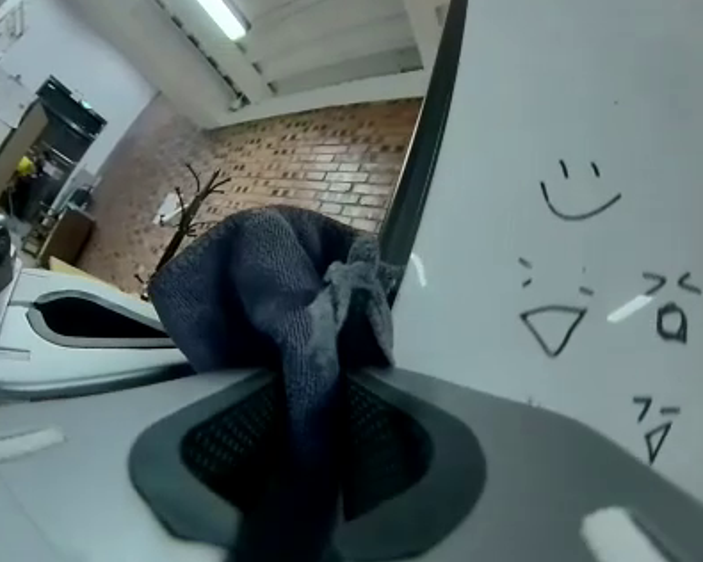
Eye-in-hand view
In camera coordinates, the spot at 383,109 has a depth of 119.5cm.
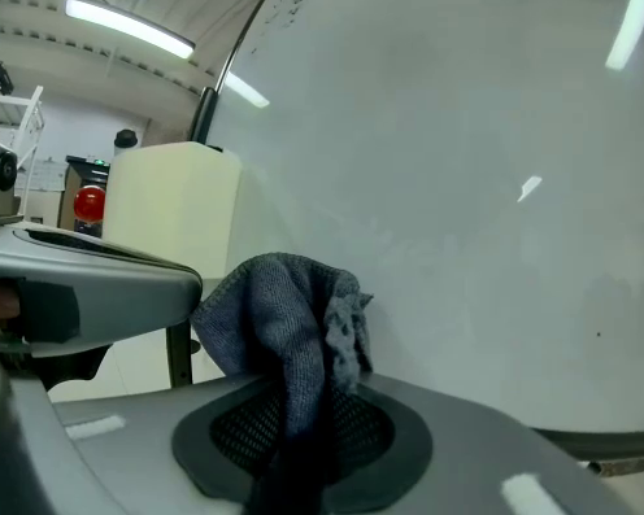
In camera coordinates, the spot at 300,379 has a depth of 8.4cm.
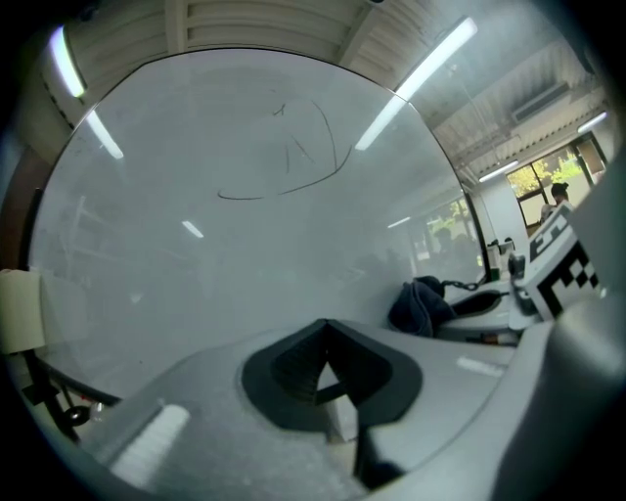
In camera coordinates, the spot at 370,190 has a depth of 33.7cm.
